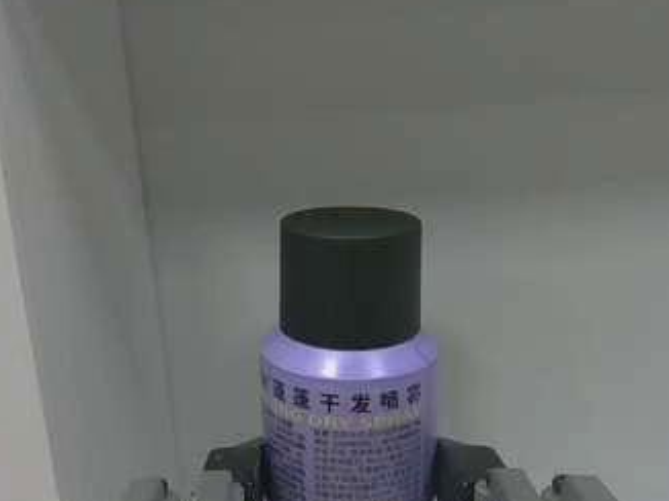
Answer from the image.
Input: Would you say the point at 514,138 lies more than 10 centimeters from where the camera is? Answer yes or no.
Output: yes
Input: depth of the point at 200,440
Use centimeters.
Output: About 26 centimeters.
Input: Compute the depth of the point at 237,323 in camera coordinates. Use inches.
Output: Depth: 10 inches.
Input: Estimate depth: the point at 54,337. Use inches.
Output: 7 inches, roughly.
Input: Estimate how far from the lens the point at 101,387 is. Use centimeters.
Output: About 20 centimeters.
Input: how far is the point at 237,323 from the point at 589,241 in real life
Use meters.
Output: Straight line: 0.11 meters.
